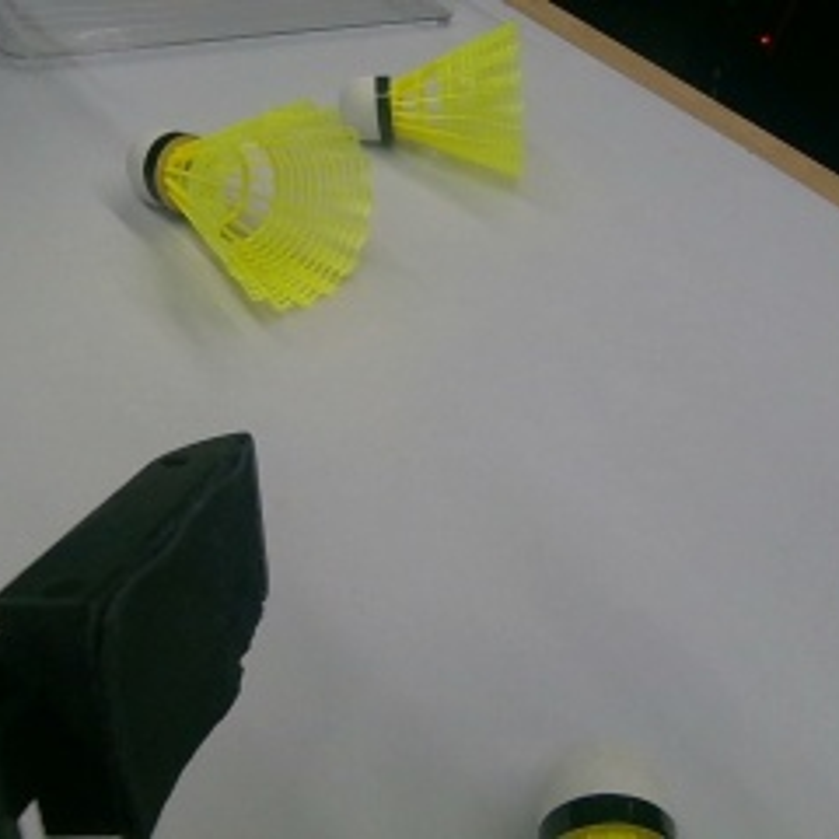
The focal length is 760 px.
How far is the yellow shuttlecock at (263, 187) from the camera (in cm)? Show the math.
Real span ≈ 5.5 cm
Opposite edges: (210, 244), (332, 114)
Apparent span = √((332 − 210)² + (244 − 114)²) = 178 px
Distance from the camera = focal length × real span ÷ apparent span = 760 × 5.5 ÷ 178 = 23.5 cm
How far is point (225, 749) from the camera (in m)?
0.155
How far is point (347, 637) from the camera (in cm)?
17.8
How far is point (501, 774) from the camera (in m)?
0.166
